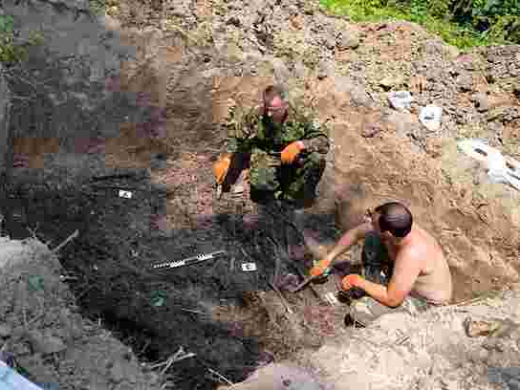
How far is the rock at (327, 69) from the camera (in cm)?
537.5
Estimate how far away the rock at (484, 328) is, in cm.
313.7
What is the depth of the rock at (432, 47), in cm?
557.4
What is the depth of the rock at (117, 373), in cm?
259.4
